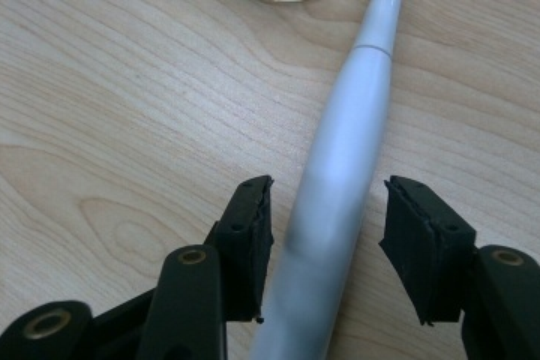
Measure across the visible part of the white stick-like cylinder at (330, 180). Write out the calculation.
Real size ~ 2.4 cm
Edges: (304, 173), (368, 192)
Size in the image = sqrt((368 - 304)**2 + (192 - 173)**2) = 67 px
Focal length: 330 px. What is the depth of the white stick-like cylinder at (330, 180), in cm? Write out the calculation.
Distance from the camera = focal length * real size / size in the image = 330 * 2.4 / 67 = 11.8 cm
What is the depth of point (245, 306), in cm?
7.4
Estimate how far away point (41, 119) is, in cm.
14.5
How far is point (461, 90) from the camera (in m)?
0.131
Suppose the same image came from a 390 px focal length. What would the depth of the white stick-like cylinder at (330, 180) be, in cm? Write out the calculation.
Distance from the camera = focal length * real size / size in the image = 390 * 2.4 / 67 = 14.0 cm
